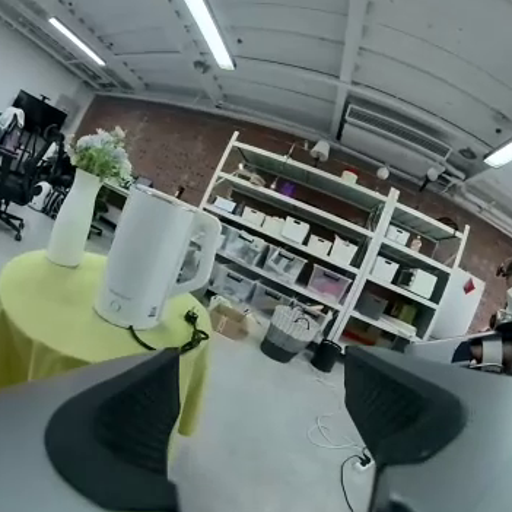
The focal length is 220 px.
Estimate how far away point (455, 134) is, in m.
1.66
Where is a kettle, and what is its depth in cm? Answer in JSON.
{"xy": [155, 231], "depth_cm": 34.7}
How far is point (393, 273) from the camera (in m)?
2.06
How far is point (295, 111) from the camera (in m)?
2.94
